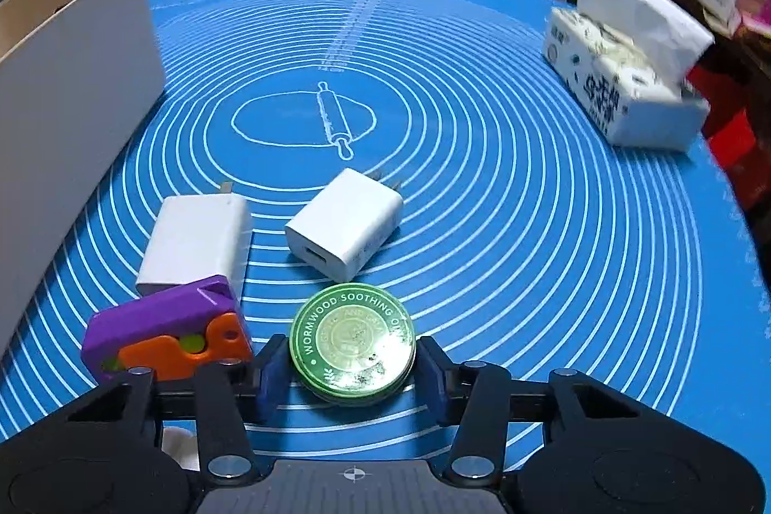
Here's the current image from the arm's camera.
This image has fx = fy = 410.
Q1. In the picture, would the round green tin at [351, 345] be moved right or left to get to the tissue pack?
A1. right

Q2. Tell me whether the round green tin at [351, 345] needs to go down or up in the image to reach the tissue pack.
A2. up

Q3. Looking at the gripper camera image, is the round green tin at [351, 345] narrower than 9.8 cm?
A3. Yes.

